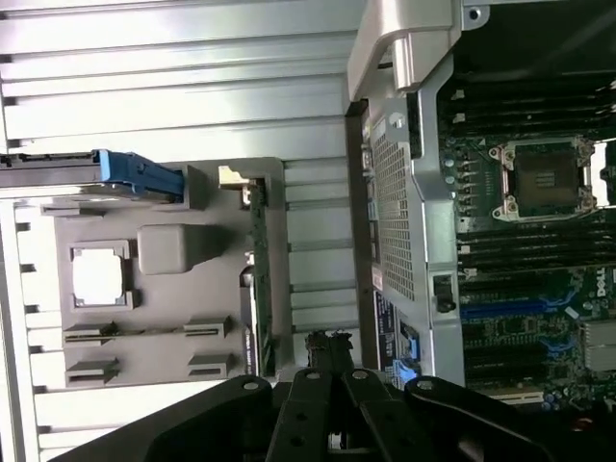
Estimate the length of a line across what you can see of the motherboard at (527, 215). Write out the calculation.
Real size ≈ 29.5 cm
Edge pixels: (527, 82), (527, 403)
Size in the image = 403 − 82 = 321 px
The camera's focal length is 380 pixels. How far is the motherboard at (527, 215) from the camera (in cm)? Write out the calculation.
Depth = focal length × real size ÷ size in the image = 380 × 29.5 ÷ 321 = 34.9 cm
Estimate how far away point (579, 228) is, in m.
0.35
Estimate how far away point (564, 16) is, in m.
0.22
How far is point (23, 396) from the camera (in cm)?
36.9
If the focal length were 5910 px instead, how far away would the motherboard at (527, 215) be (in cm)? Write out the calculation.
Depth = focal length × real size ÷ size in the image = 5910 × 29.5 ÷ 321 = 543.1 cm
